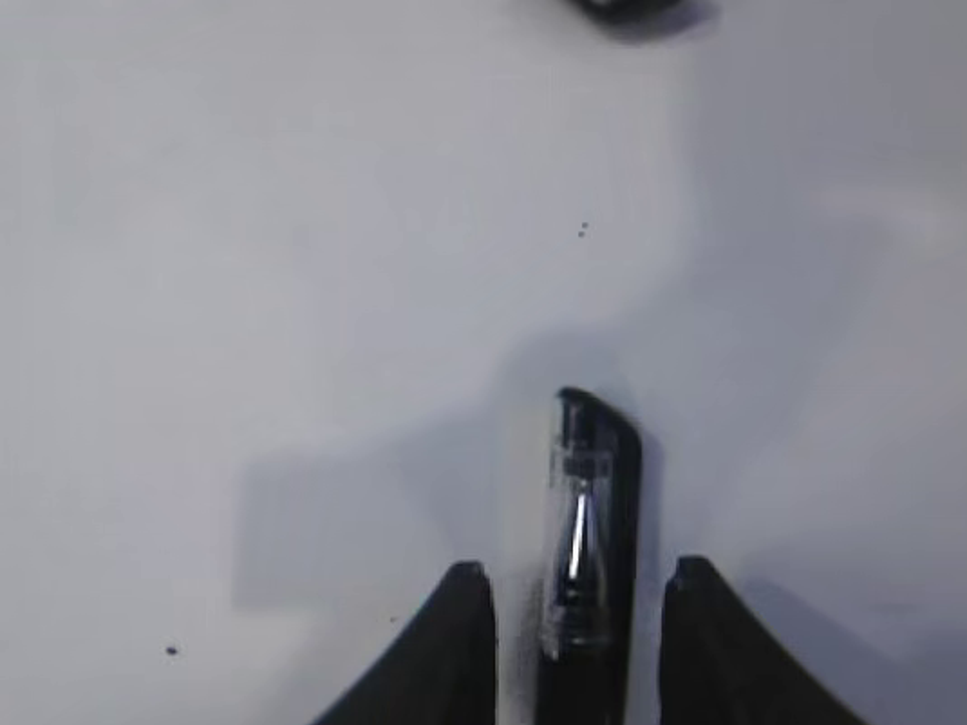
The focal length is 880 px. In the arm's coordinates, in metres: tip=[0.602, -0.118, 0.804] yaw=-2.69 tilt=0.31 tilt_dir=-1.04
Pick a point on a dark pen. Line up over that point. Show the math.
Dark pen: pixel (597, 452)
Going straight down, the gripper lands at: (574, 570)
Gap right in the picture ≈ 0.004 m
Gap up in the picture ≈ 0.017 m
Picture right, in the arm's axes = (cos(yaw), sin(yaw)) = (cos(-2.69), sin(-2.69)) = (-0.900, -0.436)
Picture up, in the arm's axes = (-sin(yaw), cos(yaw)) = (0.436, -0.900)
Move = gap right × picture right + gap up × picture up = 0.004 × (-0.900, -0.436) + 0.017 × (0.436, -0.900) = (0.004, -0.017) m
Target = tip + move = (0.602, -0.118) + (0.004, -0.017) = (0.606, -0.135) m
Length of the move = √(0.004² + (-0.017)²) = 0.017 m
Lined up already (within 0.02 m)? 0.017 < 0.02, so yes
